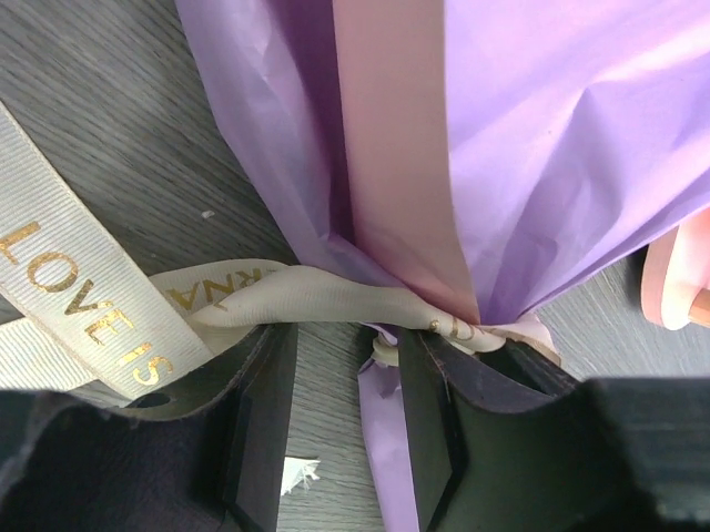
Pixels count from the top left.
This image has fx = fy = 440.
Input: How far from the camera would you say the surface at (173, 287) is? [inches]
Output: 5
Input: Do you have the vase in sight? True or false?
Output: false
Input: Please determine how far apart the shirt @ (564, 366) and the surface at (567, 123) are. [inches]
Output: not in this picture
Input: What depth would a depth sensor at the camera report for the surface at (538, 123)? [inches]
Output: 5
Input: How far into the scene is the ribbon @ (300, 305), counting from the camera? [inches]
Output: 5
